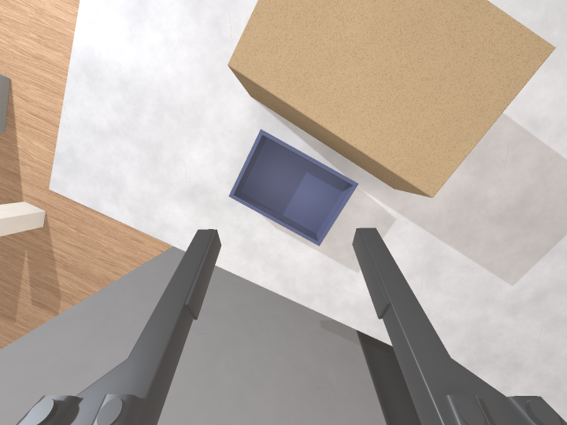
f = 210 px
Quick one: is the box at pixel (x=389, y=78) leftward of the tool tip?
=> No.
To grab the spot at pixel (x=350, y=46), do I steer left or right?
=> right
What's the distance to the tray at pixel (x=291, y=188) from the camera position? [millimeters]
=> 306
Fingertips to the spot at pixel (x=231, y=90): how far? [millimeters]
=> 273
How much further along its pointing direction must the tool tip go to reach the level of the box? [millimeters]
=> 153
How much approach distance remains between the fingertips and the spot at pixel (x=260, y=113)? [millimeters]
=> 245
